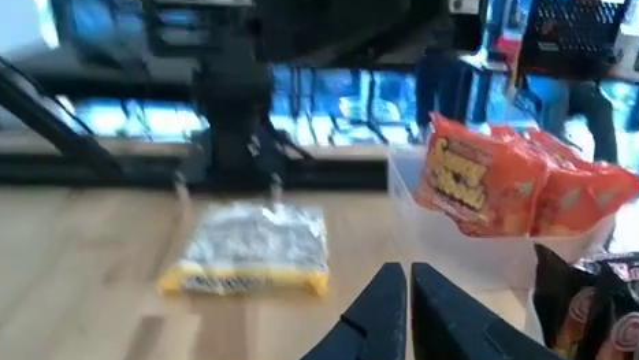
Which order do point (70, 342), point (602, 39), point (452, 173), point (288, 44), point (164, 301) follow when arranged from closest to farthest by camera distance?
point (288, 44), point (70, 342), point (164, 301), point (452, 173), point (602, 39)

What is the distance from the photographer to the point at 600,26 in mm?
2011

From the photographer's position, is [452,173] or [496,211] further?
[452,173]

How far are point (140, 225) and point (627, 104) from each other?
406.2cm

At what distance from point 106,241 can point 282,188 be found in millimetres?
195

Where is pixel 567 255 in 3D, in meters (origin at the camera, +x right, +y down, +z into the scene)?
(0.219, 0.066, 0.368)

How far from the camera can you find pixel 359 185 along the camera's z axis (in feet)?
1.860

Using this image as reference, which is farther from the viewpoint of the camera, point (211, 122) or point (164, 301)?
point (211, 122)

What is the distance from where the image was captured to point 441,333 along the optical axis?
2.79 inches

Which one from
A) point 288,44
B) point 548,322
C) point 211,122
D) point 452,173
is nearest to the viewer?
point 288,44

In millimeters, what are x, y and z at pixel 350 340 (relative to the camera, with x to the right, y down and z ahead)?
(5, 24, 66)

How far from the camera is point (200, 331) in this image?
33.4 centimetres

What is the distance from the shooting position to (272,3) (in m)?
0.199

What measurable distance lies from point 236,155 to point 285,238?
0.174 m

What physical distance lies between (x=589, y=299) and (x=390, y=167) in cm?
25.9

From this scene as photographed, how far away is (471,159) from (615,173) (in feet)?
0.396

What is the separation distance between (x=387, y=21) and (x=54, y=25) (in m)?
3.747

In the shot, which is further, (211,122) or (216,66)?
(211,122)

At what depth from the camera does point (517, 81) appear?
2.162 meters

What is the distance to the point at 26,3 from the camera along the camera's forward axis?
3076mm

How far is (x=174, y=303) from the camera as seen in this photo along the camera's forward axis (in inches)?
14.28

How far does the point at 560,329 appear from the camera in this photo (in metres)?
0.234

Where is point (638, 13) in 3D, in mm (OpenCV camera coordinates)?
(1568, -827, 2057)
